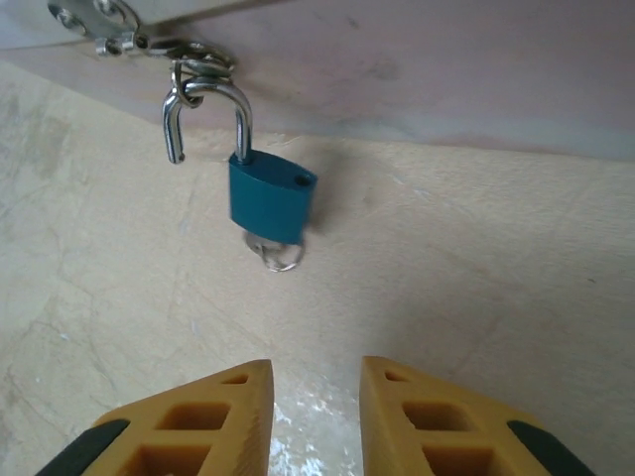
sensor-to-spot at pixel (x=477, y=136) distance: 10 cm
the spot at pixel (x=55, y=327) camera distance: 22 cm
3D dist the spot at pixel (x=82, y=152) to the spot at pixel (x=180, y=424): 22 cm
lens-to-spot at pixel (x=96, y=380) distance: 19 cm
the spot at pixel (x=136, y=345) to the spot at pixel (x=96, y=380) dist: 4 cm
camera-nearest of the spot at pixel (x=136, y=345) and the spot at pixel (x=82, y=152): the spot at pixel (x=136, y=345)
